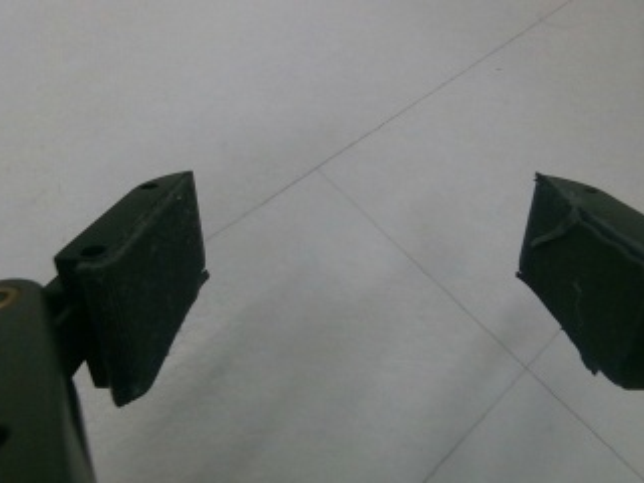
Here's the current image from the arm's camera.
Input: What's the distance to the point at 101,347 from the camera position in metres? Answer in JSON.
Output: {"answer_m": 0.073}
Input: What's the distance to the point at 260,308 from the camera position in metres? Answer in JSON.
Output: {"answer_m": 0.130}
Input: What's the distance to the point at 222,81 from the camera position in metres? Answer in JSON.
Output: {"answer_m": 0.176}
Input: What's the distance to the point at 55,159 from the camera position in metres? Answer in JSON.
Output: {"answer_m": 0.156}
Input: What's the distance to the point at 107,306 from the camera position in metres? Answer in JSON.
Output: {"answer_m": 0.070}
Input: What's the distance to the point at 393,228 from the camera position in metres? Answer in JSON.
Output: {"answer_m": 0.144}
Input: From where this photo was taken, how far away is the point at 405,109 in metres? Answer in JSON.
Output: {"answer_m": 0.170}
